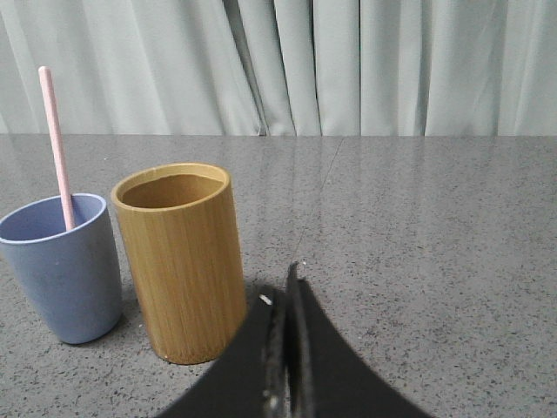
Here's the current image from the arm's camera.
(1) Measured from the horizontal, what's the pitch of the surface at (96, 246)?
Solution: 84°.
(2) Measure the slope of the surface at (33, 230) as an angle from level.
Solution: 74°.
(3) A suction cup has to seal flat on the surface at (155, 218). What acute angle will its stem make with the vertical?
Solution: 87°.
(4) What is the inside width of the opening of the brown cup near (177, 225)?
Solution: 77 millimeters.
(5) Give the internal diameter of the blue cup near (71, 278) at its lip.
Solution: 74 millimeters.
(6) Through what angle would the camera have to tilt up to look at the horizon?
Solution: 27°.
